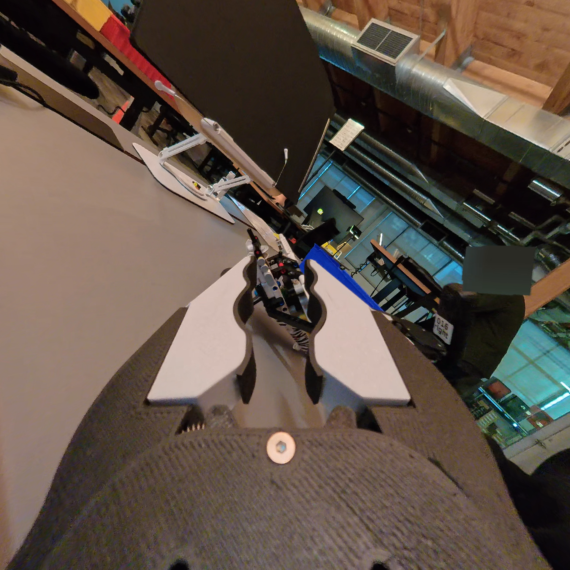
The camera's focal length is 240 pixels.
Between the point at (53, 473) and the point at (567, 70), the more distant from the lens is the point at (567, 70).
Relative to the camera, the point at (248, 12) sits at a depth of 38.6 cm.
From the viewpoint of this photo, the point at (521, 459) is 275.1 cm away.
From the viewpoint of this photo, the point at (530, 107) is 210.2 cm away.
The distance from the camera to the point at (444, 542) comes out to 3.9 cm.
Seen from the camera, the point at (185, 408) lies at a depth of 6.1 cm.
